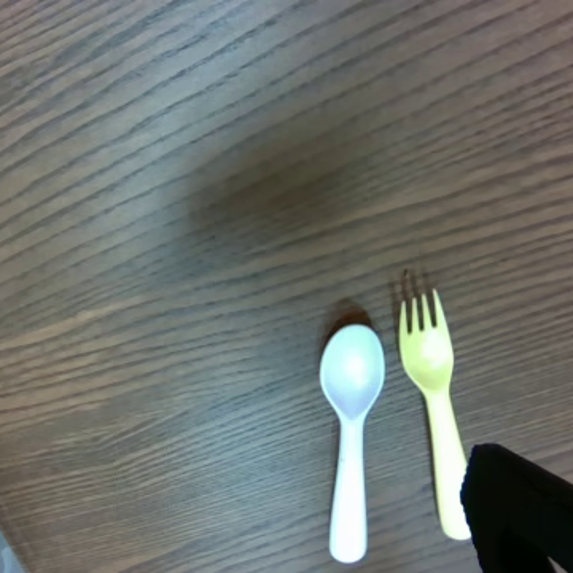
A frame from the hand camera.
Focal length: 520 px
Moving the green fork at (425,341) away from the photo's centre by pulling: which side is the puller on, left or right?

right

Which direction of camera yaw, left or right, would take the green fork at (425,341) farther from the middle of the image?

left

